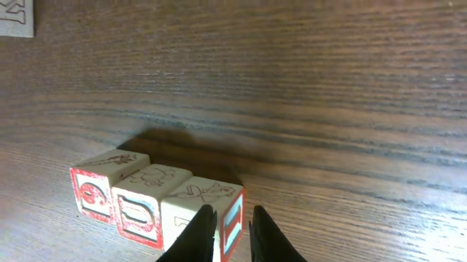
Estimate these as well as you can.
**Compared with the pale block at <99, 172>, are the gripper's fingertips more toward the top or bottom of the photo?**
The gripper's fingertips are nearer the bottom of the photo than the pale block at <99, 172>.

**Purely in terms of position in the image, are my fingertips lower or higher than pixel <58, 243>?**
The fingertips are higher in the image.

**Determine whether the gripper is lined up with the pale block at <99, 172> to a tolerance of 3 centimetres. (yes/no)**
No.

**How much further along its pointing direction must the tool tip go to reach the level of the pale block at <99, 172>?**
Estimated 2.9 centimetres.

